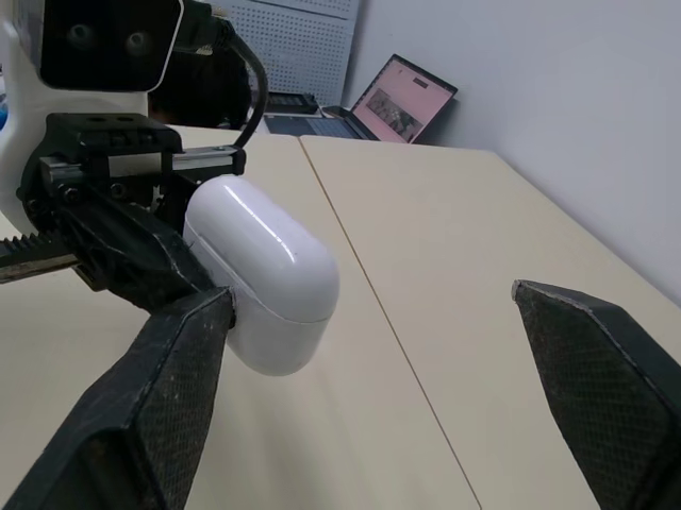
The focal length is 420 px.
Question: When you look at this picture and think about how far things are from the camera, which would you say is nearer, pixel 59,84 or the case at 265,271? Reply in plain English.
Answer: The case at 265,271, it seems.

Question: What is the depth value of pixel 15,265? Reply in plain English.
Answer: I'd say 13.2 centimetres.

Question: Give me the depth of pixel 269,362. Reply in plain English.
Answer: Maybe 10.5 centimetres.

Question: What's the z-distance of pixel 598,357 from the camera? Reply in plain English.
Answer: Roughly 7.0 centimetres from the viewpoint.

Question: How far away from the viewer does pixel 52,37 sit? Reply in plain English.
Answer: That's 12.1 centimetres.

